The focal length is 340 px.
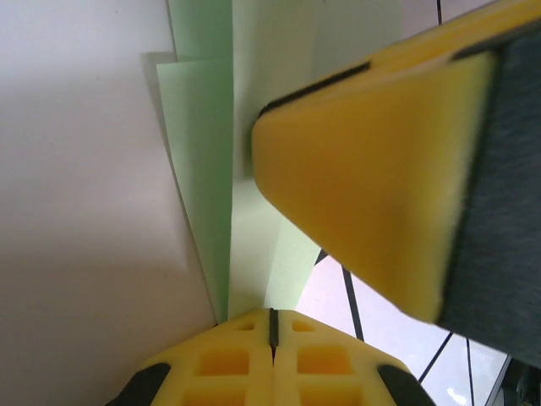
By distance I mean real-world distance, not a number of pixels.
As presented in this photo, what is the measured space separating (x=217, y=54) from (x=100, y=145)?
1.29 inches

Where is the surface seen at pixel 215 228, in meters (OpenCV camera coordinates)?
(-0.013, 0.006, 0.082)

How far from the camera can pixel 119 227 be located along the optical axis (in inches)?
2.70

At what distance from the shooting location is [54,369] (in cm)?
6.3

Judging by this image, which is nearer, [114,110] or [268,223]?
[114,110]

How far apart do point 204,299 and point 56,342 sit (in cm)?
3.2

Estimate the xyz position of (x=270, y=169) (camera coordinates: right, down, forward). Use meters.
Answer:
(0.000, -0.006, 0.061)

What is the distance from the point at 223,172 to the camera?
0.08 metres

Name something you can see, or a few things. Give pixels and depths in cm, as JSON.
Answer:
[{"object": "paper plane", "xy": [254, 237], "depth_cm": 8.9}]

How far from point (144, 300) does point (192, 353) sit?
0.02 meters

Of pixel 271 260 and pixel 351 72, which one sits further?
pixel 271 260

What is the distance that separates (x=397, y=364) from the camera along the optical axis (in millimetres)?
64

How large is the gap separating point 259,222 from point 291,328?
2.8 cm

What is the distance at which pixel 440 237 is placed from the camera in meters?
0.04

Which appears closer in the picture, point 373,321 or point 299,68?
point 299,68

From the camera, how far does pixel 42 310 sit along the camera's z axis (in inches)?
2.39

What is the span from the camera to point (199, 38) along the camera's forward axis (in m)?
0.07

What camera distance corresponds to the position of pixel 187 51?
2.89 inches
